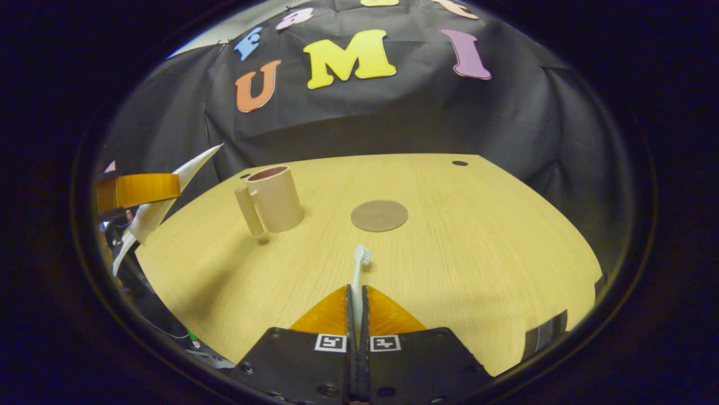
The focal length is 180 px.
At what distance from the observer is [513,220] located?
0.208 m

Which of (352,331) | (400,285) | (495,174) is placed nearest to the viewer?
(352,331)

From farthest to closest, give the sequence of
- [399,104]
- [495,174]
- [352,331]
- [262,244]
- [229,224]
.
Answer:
[399,104], [495,174], [229,224], [262,244], [352,331]

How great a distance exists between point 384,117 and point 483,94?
1.282ft

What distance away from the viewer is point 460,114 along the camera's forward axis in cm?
47.1

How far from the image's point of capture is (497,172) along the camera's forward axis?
39.5cm

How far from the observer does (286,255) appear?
0.691 ft

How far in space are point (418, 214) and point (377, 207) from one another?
7.0 centimetres

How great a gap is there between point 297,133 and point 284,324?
2.510 feet

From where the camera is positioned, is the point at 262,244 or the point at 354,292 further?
the point at 262,244

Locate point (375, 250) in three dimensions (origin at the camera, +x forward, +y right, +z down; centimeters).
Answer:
(20.7, 1.7, 5.6)

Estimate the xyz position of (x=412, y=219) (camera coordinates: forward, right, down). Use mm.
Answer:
(257, 74, 18)

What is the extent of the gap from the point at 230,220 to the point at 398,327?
1.281 ft

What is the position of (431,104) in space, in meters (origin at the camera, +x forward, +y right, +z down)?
(0.484, 0.237, -0.398)

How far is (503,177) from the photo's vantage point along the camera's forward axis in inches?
14.15

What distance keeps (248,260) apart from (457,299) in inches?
9.99

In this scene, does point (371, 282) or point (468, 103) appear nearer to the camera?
point (371, 282)

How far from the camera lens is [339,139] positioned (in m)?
0.658

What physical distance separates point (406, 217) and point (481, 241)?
0.377 ft

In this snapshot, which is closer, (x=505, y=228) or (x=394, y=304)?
(x=394, y=304)

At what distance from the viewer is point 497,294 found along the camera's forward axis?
0.116 m

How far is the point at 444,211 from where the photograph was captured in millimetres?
262

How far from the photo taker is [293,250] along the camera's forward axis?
8.61 inches
